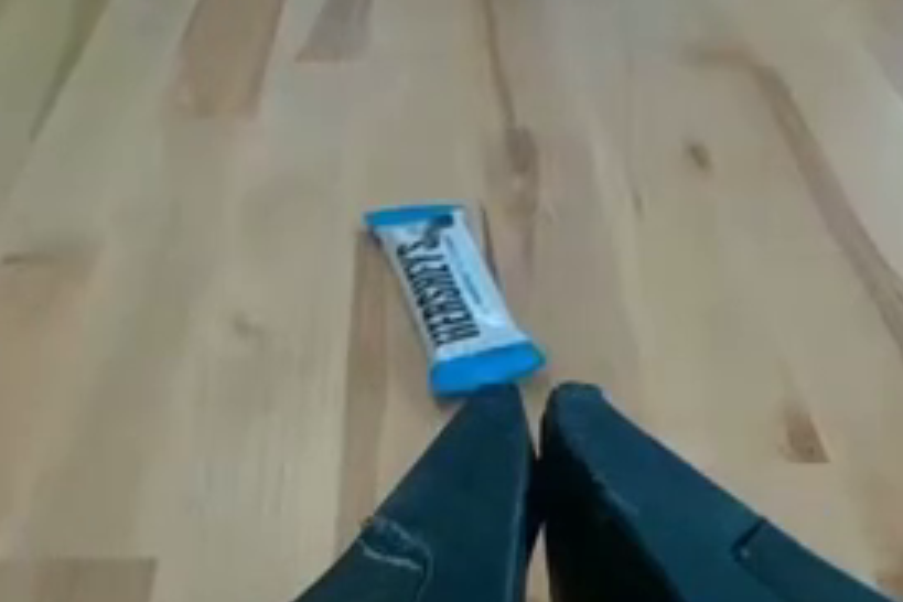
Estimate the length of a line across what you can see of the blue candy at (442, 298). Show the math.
Real size: about 2.9 cm
Opposite edges: (411, 311), (494, 277)
Size in the image = sqrt((494 - 411)^2 + (311 - 277)^2) = 90 px
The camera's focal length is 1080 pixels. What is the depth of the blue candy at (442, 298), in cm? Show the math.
Depth = focal length * real size / size in the image = 1080 * 2.9 / 90 = 34.8 cm
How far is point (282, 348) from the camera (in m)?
0.336
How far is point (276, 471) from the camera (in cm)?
29.7
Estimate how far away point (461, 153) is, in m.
0.420
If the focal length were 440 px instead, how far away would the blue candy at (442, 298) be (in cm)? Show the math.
Depth = focal length * real size / size in the image = 440 * 2.9 / 90 = 14.2 cm
